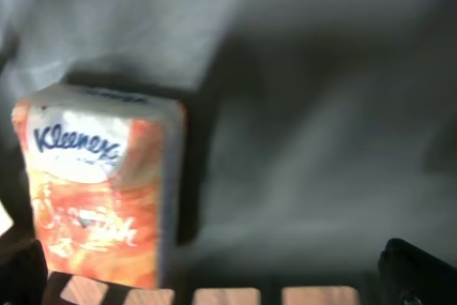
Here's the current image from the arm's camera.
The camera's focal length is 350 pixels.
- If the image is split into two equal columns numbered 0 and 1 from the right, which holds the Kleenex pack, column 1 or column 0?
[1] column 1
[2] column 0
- [1]
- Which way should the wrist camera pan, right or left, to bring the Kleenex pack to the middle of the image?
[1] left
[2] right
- [1]
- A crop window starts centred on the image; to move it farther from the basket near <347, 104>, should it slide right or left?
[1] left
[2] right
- [1]
